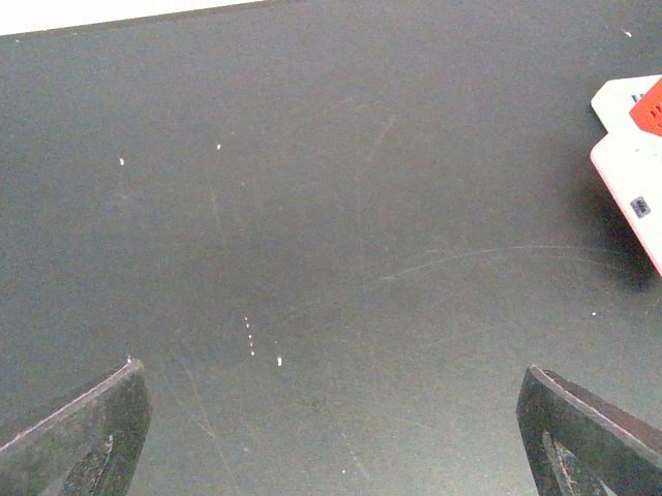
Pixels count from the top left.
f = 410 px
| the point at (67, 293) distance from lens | 12.0 inches. |
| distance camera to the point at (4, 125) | 14.4 inches. |
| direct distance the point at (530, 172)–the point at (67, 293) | 16.4 inches. |
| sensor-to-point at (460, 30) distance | 18.7 inches. |
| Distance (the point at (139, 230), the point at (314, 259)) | 5.8 inches. |
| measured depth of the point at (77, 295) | 12.0 inches. |
